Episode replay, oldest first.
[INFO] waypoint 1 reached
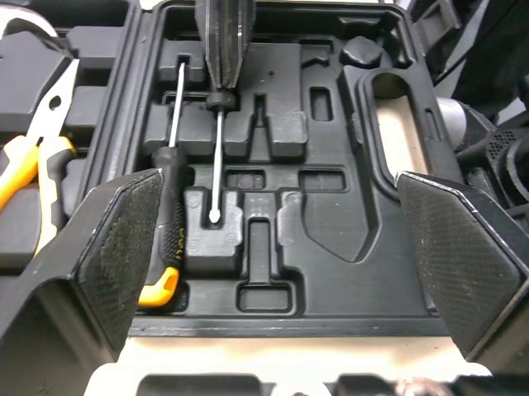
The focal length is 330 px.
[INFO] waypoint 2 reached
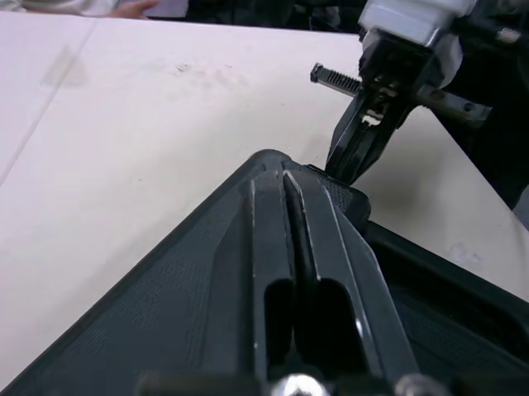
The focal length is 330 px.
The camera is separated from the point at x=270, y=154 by 0.197 m.
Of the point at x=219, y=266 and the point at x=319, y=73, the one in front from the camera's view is the point at x=219, y=266.
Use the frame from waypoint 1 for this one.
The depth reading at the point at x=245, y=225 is 0.173 m.
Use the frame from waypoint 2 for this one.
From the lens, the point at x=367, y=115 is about 0.221 m away.
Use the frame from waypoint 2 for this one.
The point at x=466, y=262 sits 0.232 m from the camera.
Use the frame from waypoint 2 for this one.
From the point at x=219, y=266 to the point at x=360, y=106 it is 0.184 m.
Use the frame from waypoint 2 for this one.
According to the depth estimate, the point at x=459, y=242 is 0.246 m from the camera.
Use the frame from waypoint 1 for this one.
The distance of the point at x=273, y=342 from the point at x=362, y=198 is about 0.091 m.
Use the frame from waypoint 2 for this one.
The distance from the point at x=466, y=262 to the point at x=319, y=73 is 0.176 m.
